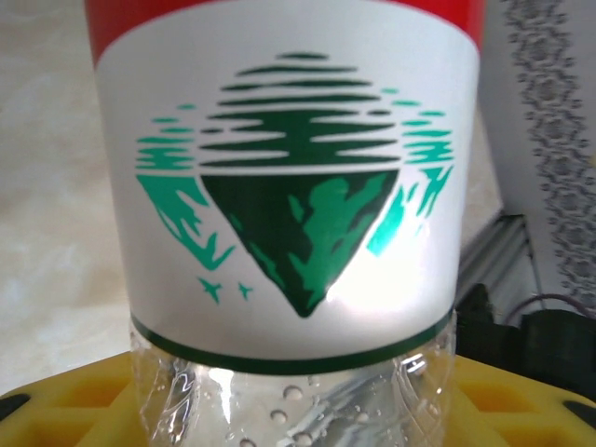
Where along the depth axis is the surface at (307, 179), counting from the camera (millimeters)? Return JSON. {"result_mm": 43}
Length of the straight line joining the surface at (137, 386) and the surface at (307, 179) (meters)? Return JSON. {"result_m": 0.050}
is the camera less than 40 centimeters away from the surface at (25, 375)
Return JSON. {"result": true}
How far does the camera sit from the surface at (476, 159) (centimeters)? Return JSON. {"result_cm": 52.9}
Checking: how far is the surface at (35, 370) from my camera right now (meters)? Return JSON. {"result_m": 0.180}
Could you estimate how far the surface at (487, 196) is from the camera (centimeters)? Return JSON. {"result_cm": 54.5}
